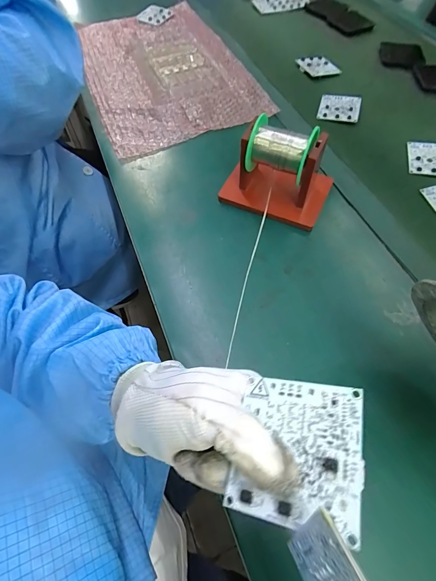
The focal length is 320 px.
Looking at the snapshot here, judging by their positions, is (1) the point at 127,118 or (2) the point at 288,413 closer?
(2) the point at 288,413

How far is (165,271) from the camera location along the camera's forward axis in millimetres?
402

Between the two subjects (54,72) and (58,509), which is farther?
(54,72)

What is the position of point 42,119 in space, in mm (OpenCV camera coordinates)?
(-244, -237, 439)

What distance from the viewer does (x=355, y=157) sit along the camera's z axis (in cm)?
49.0

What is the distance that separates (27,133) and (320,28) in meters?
0.682

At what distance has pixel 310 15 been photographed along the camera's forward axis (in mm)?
743

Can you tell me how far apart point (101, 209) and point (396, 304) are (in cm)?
57.5

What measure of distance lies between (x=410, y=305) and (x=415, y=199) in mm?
184

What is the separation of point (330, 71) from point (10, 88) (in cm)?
56.3

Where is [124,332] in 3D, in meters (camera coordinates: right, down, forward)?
(-0.076, 0.034, 0.256)

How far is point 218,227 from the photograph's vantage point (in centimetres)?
43.4

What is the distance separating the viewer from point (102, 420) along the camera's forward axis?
0.769 feet

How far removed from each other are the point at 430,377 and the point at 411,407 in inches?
1.53

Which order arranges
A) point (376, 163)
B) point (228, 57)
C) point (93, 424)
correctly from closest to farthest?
1. point (93, 424)
2. point (376, 163)
3. point (228, 57)

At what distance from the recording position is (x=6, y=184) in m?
0.529

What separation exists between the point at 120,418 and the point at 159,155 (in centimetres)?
41.9

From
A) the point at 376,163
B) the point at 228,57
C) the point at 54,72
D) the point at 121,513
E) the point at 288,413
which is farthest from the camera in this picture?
the point at 228,57

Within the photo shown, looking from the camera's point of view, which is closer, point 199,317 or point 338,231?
point 199,317

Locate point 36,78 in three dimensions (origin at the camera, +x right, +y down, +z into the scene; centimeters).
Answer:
(-23.2, -27.0, 40.3)

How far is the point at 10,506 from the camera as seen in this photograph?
0.177 m

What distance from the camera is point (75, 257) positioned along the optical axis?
2.182 ft

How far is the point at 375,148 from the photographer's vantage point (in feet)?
1.661
